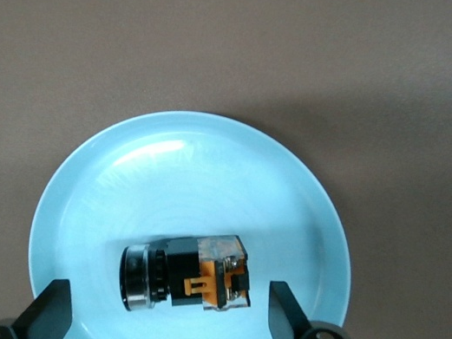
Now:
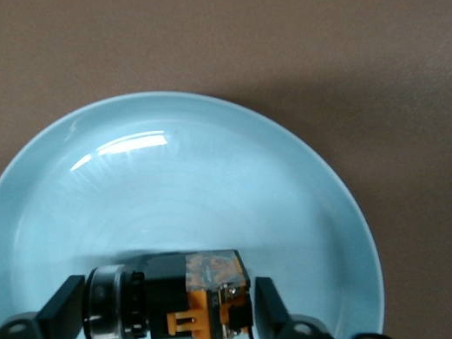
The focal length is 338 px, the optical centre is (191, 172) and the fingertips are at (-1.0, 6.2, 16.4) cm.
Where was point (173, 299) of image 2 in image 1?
[189, 268]
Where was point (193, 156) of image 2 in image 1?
[204, 160]
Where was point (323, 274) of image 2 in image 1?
[305, 254]
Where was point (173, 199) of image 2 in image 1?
[188, 194]
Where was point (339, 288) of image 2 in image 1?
[318, 265]
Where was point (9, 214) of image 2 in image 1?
[56, 206]
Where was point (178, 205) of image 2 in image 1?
[191, 198]
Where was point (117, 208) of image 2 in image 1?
[143, 201]
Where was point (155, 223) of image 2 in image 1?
[173, 213]
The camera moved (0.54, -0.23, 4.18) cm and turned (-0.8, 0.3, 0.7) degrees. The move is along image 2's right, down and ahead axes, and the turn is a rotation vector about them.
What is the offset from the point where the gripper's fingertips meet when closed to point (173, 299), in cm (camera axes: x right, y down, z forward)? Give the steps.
Match in image 1: (189, 268)
Lens distortion: small
With the camera's turn undone = (189, 268) rotated by (0.8, -0.3, -0.7) degrees = (188, 263)
Parallax in y = 263 - 299 = -36 px
Pixels from centre = 263 - 172 = 91 px
Depth = (focal length * move down - pixels from centre * move ahead) / parallax = (338 * (-0.23) - 91 * 4.18) / (-36) = (-77.74 - 380.38) / (-36) = -458.12 / (-36) = 12.7 cm
Right of the camera = (x - centre x) * depth / focal length = (173 - 191) * 12.7 / 338 = -0.7 cm
Down from the camera = (y - centre y) * depth / focal length = (299 - 172) * 12.7 / 338 = 4.8 cm
Offset = (right, down, depth) - fingertips = (-0.7, 4.8, 12.7) - (-1.0, 6.2, 16.4) = (0.3, -1.4, -3.7) cm
Is that point where the fingertips would close? maybe
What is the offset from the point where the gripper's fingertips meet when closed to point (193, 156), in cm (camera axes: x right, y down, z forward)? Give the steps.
Match in image 1: (204, 160)
Lens distortion: small
With the camera's turn undone = (204, 160) rotated by (0.8, -0.3, -0.7) degrees = (202, 155)
Parallax in x = 202 - 193 = 9 px, too small to triangulate
Depth: about 14.9 cm
Right of the camera = (x - centre x) * depth / focal length = (193 - 191) * 14.9 / 338 = 0.1 cm
Down from the camera = (y - centre y) * depth / focal length = (156 - 172) * 14.9 / 338 = -0.7 cm
Offset = (right, down, depth) - fingertips = (0.1, -0.7, 14.9) - (-1.0, 6.2, 16.4) = (1.1, -6.9, -1.5) cm
Is that point where the fingertips would close? no
